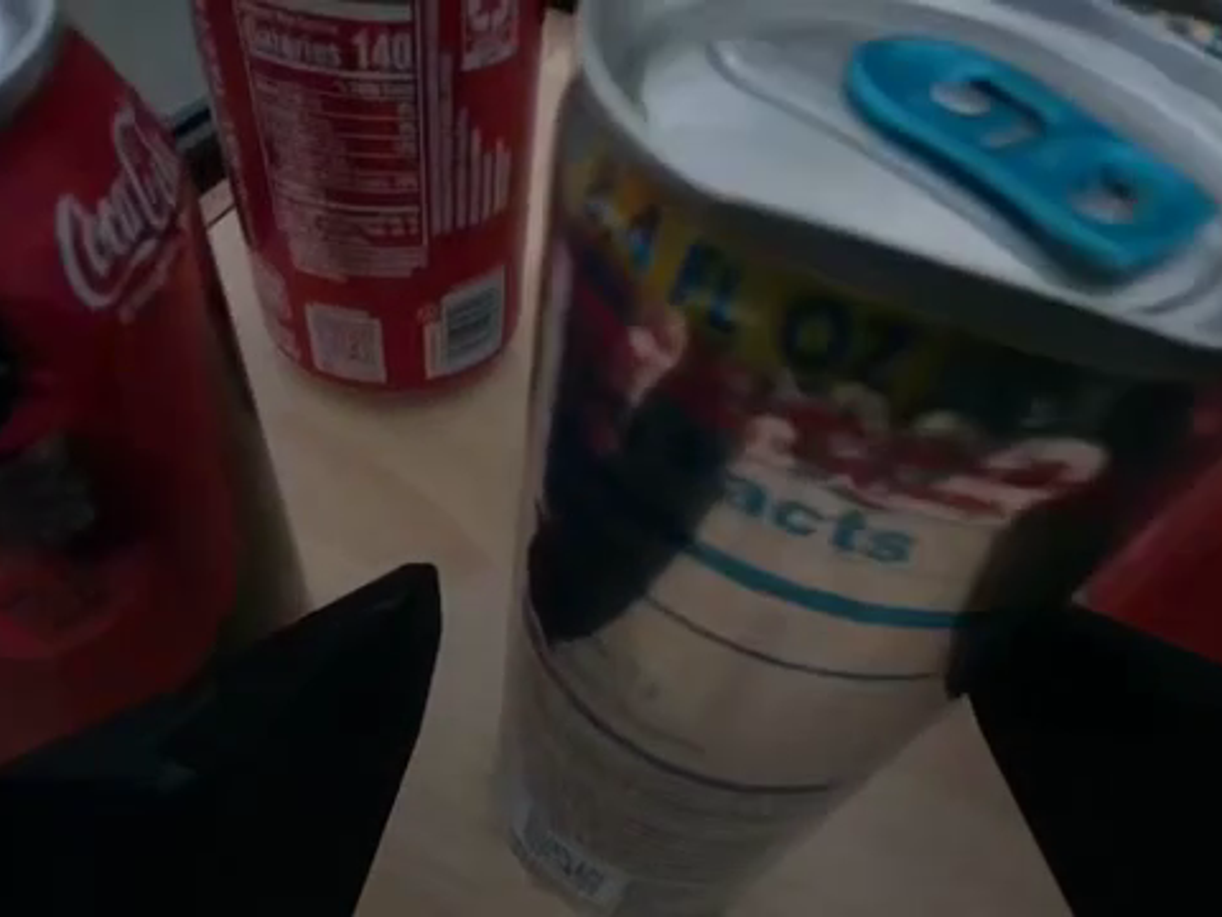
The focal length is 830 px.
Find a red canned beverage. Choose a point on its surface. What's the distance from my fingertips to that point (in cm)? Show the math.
Where the fingertips would meet: pixel (706, 610), depth: about 11.0 cm
Red canned beverage: pixel (372, 90), depth: about 14.5 cm
Ahead = object depth - fingertip depth = 14.5 - 11.0 = 3.5 cm
Right of the fingertips: about -5.6 cm
Down from the fingertips: about -8.5 cm
Distance = sqrt(ahead^2 + right^2 + down^2) = sqrt(3.5^2 + (-5.6)^2 + (-8.5)^2) = 10.8 cm
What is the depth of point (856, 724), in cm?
8.1
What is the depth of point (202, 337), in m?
0.085
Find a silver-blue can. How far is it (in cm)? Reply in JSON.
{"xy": [1045, 207], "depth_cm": 5.6}
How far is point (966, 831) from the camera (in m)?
0.168
